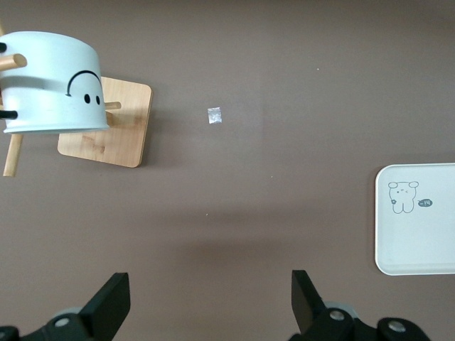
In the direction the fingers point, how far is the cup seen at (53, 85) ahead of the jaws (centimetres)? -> The cup seen at (53, 85): 9.7 centimetres.
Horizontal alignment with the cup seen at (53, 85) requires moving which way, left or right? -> Left, as far as I can tell.
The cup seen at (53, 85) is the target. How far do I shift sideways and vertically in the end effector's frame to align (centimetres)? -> Move the gripper 15.1 centimetres to the left and 13.5 centimetres up.
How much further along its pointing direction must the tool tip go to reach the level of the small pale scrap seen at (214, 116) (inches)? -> Approximately 15.1 inches.
